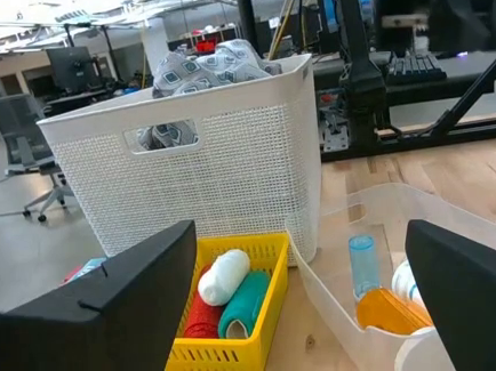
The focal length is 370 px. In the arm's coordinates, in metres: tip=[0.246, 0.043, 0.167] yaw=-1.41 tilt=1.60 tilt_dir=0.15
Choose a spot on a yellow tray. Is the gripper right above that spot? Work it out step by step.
Yellow tray: pixel (209, 354)
Going straight down, the gripper lands: below the picture
Gap right in the picture ≈ -0.090 m
Gap up in the picture ≈ 0.122 m
Picture right, in the arm's axes = (cos(yaw), sin(yaw)) = (cos(-1.41), sin(-1.41)) = (0.160, -0.987)
Picture up, in the arm's axes = (-sin(yaw), cos(yaw)) = (0.987, 0.160)
Move = gap right · picture right + gap up · picture up = -0.090 · (0.160, -0.987) + 0.122 · (0.987, 0.160) = (0.106, 0.108) m
Target = tip + move = (0.246, 0.043) + (0.106, 0.108) = (0.352, 0.151) m
Distance to move = √(0.106² + 0.108²) = 0.151 m
Lined up (within 0.02 m)? 0.151 ≥ 0.02, so no
